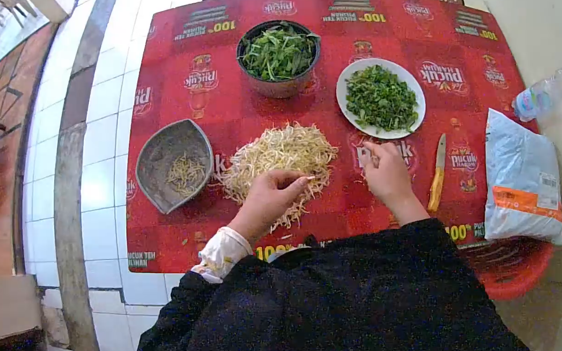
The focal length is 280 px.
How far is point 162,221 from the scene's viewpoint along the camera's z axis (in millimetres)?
622

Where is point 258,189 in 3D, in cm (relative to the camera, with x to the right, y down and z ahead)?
(-3.3, 2.1, 41.0)

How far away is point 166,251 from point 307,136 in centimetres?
41.6

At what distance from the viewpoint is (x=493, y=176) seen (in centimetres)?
54.9

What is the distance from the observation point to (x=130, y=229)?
0.618m

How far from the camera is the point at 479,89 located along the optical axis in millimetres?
650

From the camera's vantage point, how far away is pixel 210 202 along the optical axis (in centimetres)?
62.5

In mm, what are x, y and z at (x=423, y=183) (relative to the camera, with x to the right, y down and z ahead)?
(331, 14, 599)

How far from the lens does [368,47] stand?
682mm

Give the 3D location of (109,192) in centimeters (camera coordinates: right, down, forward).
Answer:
(-98.2, 7.4, 140.6)

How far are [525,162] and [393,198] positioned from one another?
17.04 inches

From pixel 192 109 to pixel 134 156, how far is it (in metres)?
0.190

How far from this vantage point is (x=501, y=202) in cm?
51.1

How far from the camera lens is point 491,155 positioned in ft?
1.836

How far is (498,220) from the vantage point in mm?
517

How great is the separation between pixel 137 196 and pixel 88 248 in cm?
109.2
